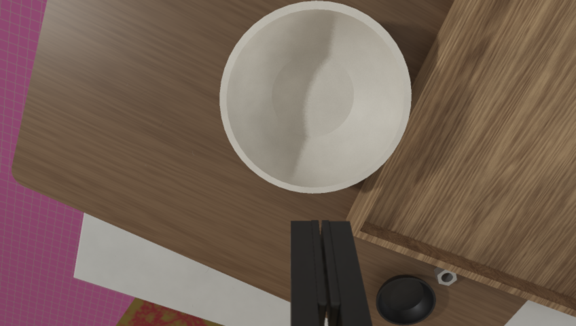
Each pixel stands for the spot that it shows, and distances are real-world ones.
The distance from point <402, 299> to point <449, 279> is 5 cm.
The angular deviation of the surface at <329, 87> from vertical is 90 degrees.
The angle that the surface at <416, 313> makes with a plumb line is 28 degrees.
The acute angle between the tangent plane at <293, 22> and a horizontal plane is 67 degrees.
